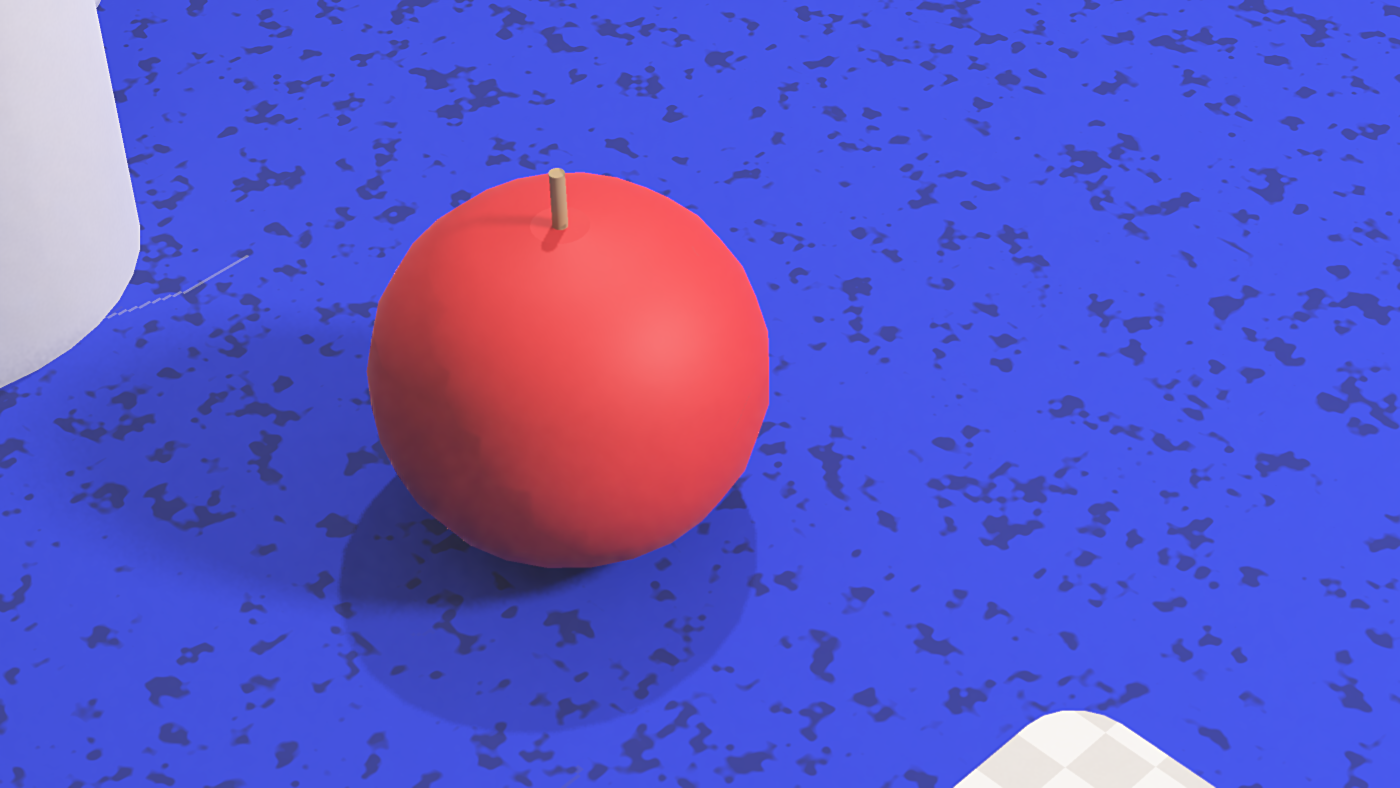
- Which sits further from the lens, point (191, 695) or point (1097, 239)?
A: point (191, 695)
B: point (1097, 239)
- B
- Which sits further from the lens, point (1010, 242) or point (584, 274)?
A: point (584, 274)
B: point (1010, 242)
- B
- Give me the range from the camera to point (37, 116).
A: 45.6 centimetres
B: 11.0 centimetres
C: 22.4 centimetres
- A
- How far is it from point (1010, 242) over to point (584, 274)?
A: 12.4 centimetres
B: 8.1 centimetres
- A
- Estimate how far point (728, 427) lies from point (37, 116) in the physical scene.
A: 1.5 centimetres
B: 13.5 centimetres
C: 3.1 centimetres
D: 6.5 centimetres
- B
